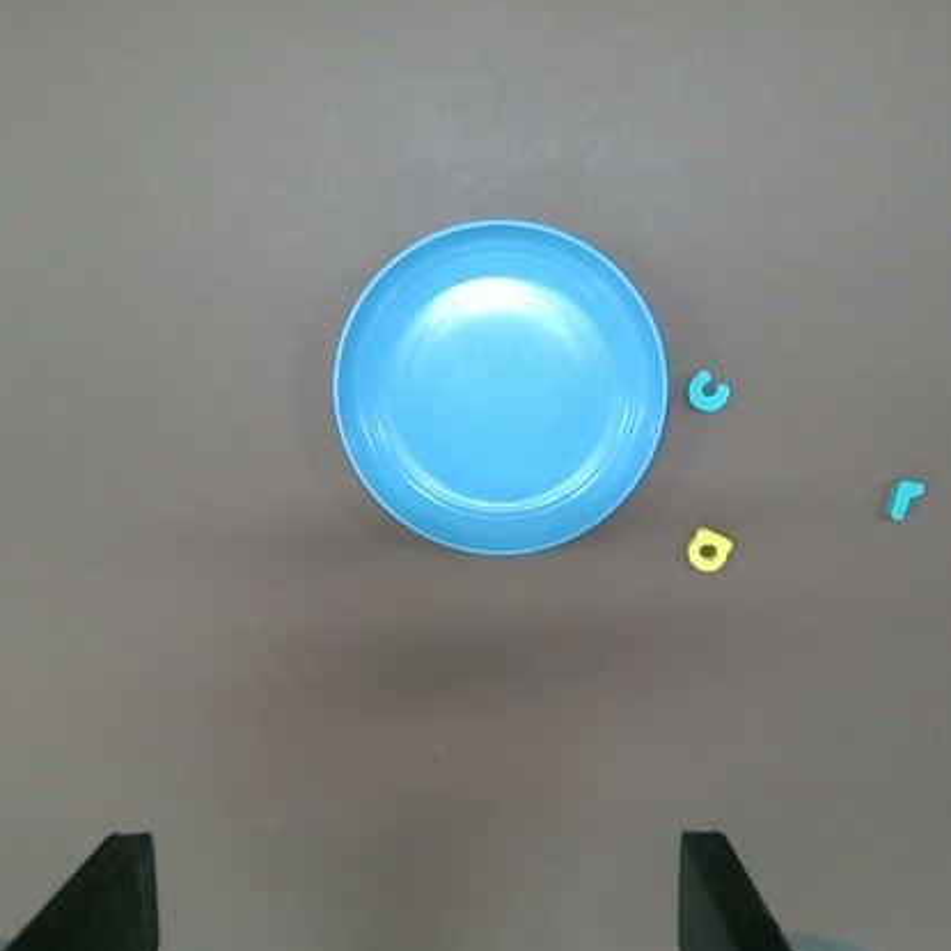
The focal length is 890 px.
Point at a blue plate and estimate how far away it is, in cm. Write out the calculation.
Pixel: (500, 388)
Endpoints: (331, 388), (667, 388)
Size in pixels = 667 − 331 = 336 px
Actual size ≈ 20.2 cm
Depth = focal length × actual size / size in pixels = 890 × 20.2 / 336 = 53.5 cm
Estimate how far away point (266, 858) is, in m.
0.632
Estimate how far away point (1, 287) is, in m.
0.547
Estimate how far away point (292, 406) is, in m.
0.558
